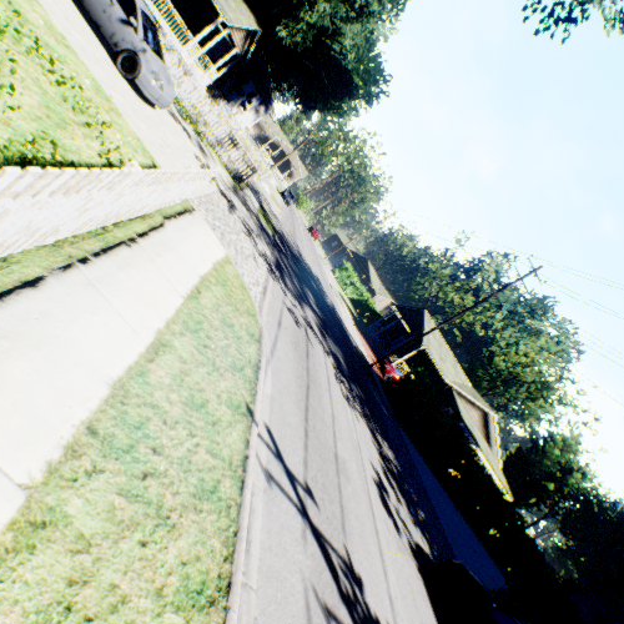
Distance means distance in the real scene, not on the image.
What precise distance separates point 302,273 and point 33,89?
61.9 ft

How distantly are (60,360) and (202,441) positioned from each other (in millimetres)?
1828

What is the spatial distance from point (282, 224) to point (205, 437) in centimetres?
2835

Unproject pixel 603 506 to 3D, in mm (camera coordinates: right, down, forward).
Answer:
(41296, 27743, 60791)

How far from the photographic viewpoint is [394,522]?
10.5 metres

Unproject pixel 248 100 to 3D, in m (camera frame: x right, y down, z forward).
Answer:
(-7.96, -25.93, 48.22)

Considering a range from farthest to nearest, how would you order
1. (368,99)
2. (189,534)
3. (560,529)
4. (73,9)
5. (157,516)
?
(560,529) > (368,99) > (73,9) > (189,534) > (157,516)

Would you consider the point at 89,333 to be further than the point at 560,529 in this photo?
No

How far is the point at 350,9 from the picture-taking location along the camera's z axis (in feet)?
106

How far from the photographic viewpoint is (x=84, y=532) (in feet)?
8.36

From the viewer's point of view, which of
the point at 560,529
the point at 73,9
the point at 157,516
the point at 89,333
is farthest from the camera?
the point at 560,529

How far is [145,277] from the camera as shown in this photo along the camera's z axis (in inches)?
210

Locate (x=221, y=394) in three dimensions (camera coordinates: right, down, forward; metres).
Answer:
(-1.28, 1.14, 5.44)

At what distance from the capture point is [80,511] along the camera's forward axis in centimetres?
261

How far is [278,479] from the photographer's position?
230 inches

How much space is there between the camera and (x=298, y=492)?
6.23 metres

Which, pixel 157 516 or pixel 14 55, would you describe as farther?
pixel 14 55

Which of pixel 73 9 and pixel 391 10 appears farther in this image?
pixel 391 10

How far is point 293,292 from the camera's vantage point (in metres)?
16.9

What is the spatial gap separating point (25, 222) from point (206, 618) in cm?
335

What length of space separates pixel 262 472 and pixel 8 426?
3.64 meters

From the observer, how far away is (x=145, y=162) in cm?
857

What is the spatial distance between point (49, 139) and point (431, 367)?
138ft
